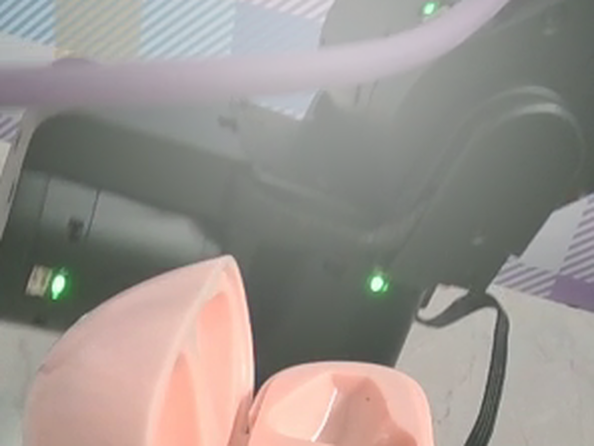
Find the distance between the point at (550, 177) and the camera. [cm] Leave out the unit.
18.4
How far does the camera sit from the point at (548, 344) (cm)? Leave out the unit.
62.3
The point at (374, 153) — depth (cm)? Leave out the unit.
19.4
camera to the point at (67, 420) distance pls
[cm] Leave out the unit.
6.2
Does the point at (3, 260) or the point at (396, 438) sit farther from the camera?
point at (3, 260)
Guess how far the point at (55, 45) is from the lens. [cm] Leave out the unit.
78.6
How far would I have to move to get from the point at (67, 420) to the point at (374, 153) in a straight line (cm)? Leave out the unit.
14.1
